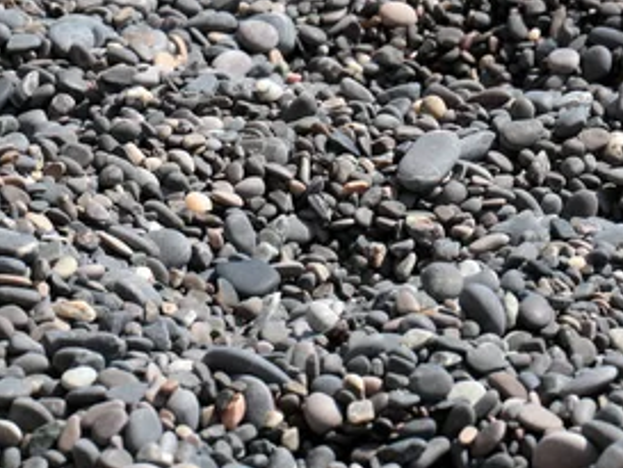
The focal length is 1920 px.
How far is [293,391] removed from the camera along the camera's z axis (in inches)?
94.3

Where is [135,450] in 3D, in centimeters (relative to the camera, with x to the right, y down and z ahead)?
(-21, 26, 228)

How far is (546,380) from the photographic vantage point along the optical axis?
237 cm

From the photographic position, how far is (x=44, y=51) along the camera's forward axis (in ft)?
9.94

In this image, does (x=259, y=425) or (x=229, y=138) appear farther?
(x=229, y=138)

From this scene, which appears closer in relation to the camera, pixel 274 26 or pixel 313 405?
pixel 313 405

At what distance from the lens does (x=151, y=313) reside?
2.51m

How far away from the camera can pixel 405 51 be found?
3140 millimetres

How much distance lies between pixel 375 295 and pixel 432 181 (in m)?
0.23

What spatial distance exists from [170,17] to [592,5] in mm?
693

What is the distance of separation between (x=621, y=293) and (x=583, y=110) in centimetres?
45

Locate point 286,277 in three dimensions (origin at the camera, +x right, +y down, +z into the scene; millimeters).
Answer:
(-35, 60, 2671)

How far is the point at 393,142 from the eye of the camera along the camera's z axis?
287 cm

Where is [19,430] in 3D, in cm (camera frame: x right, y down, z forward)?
(-35, 24, 233)

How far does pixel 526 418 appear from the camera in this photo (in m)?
2.30

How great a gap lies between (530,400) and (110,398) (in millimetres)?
511

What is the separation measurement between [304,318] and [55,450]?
416 millimetres

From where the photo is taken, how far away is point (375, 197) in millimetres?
2779

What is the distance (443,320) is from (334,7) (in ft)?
2.83

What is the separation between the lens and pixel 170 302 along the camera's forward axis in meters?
2.57
